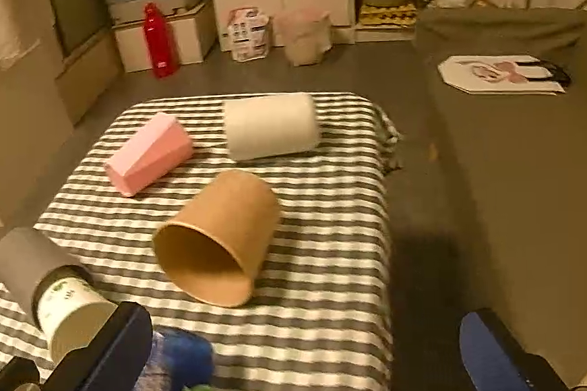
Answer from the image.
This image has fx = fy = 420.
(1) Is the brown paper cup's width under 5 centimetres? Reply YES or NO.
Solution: NO
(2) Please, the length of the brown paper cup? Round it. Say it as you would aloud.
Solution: twelve centimetres
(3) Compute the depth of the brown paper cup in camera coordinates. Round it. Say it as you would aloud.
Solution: thirty-six centimetres
